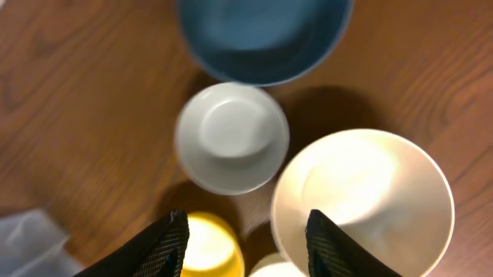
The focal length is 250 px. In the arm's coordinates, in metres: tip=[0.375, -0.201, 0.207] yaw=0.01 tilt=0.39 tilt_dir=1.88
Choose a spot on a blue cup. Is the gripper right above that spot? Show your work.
Blue cup: pixel (259, 41)
Going straight down, the gripper lands at: (265, 156)
Gap right in the picture ≈ -0.010 m
Gap up in the picture ≈ 0.139 m
Picture right, in the arm's axes = (cos(yaw), sin(yaw)) = (cos(0.01), sin(0.01)) = (1.000, 0.010)
Picture up, in the arm's axes = (-sin(yaw), cos(yaw)) = (-0.010, 1.000)
Move = gap right × picture right + gap up × picture up = -0.010 × (1.000, 0.010) + 0.139 × (-0.010, 1.000) = (-0.011, 0.139) m
Goal = tip + move = (0.375, -0.201) + (-0.011, 0.139) = (0.364, -0.062) m
Distance to move = √((-0.011)² + 0.139²) = 0.139 m
Lined up (within 0.02 m)? 0.139 ≥ 0.02, so no
